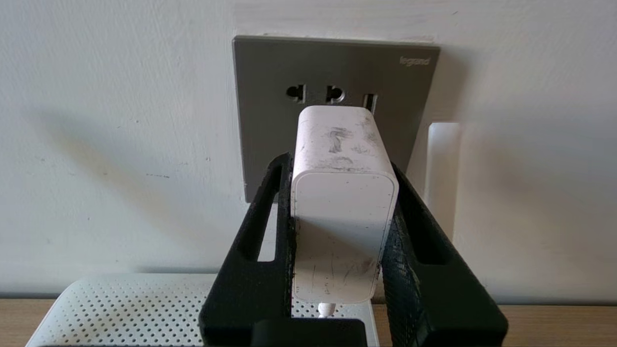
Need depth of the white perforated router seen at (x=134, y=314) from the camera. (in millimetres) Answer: 200 millimetres
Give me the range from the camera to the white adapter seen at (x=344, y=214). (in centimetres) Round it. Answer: 10 centimetres
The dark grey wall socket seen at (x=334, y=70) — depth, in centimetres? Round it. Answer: 15 centimetres
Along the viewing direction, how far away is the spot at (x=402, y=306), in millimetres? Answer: 82 millimetres
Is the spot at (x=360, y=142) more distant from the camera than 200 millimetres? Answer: No
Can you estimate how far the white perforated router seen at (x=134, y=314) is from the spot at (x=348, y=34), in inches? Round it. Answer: 8 inches
